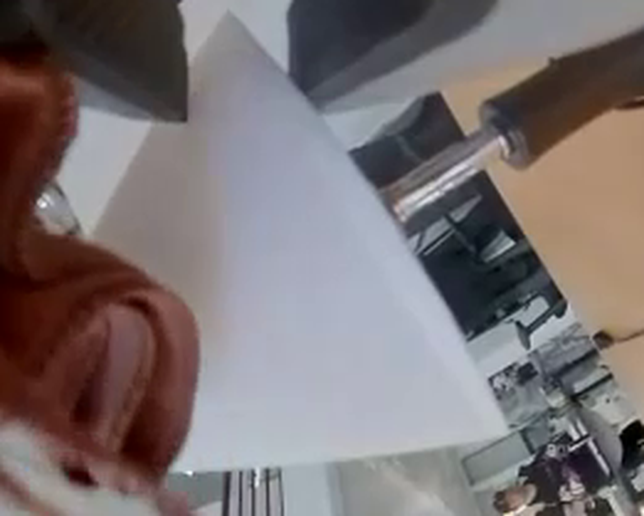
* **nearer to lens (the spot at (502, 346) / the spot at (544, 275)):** the spot at (544, 275)
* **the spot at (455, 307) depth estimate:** 1.59 m
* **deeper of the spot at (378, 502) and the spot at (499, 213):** the spot at (378, 502)
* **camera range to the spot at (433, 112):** 1.37 m
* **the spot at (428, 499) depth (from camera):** 3.99 m
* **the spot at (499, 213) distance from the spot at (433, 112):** 0.64 m
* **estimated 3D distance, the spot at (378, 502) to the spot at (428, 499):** 1.37 m
